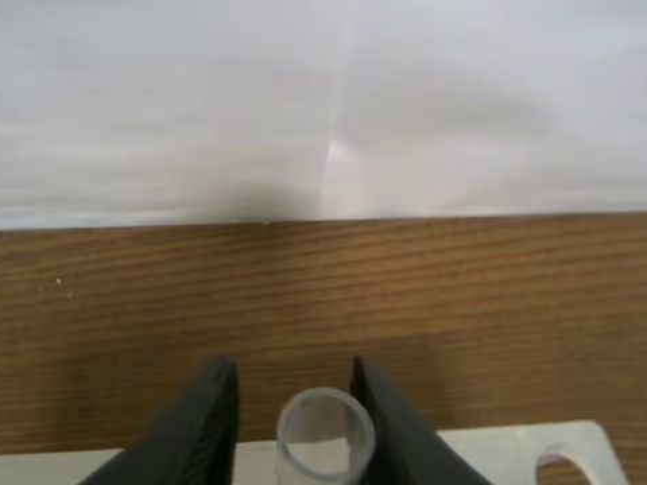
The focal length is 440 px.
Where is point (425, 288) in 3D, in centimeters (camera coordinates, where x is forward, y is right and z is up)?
(25.3, 5.7, -2.6)

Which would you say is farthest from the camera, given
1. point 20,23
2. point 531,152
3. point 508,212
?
point 508,212

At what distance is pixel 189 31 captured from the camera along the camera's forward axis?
17.7 centimetres

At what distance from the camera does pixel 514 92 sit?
219mm

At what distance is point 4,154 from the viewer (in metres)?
0.214

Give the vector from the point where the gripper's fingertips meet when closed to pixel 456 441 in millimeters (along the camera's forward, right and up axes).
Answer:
(107, 66, -61)

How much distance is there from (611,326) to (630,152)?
99 millimetres

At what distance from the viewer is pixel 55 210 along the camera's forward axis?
25.0 cm

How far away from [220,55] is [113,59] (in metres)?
0.046

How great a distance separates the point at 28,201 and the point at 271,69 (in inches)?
6.41

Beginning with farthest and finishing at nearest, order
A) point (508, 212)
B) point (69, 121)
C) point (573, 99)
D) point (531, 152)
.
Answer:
point (508, 212)
point (531, 152)
point (573, 99)
point (69, 121)

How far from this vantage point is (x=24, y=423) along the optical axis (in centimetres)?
19.0

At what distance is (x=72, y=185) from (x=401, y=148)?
182 mm

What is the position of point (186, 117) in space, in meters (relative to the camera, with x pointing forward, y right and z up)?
(0.209, -0.066, 0.060)

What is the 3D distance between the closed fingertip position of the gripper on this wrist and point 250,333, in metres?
0.135

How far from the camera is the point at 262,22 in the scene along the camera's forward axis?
0.584 ft

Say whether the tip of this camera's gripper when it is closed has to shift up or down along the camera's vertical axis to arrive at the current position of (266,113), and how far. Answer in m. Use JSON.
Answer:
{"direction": "up", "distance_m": 0.092}

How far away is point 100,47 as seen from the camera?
178mm

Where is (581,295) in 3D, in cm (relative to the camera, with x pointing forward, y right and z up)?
(25.9, 14.6, -3.0)

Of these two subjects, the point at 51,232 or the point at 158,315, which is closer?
the point at 158,315

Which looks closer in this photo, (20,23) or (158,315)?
(20,23)

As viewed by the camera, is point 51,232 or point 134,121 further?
point 51,232

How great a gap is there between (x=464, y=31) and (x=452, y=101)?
35 mm

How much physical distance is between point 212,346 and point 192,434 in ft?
0.522

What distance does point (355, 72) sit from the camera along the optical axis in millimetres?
200

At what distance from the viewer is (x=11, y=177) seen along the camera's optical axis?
226mm

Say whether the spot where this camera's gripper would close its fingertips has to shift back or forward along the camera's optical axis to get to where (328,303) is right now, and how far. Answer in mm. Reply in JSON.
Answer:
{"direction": "forward", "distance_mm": 145}
